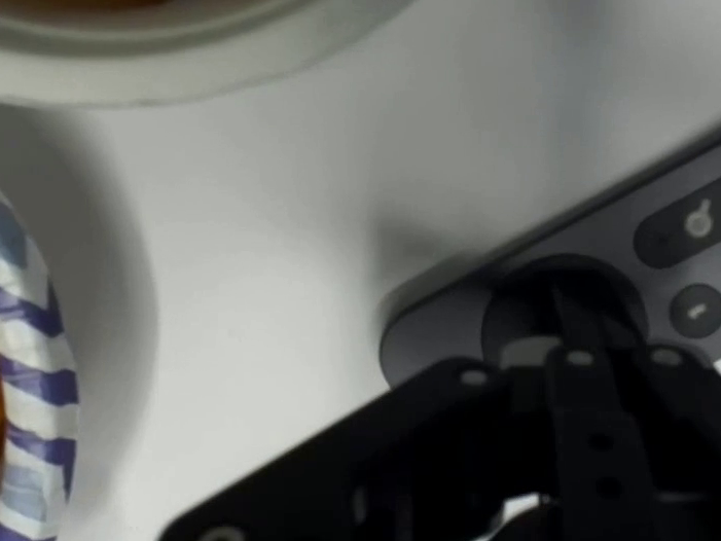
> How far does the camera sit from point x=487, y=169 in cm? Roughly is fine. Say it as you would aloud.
seventeen centimetres
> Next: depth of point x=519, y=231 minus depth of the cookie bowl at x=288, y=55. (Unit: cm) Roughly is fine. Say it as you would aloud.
six centimetres
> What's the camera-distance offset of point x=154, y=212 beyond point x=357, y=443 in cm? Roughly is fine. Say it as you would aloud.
seven centimetres
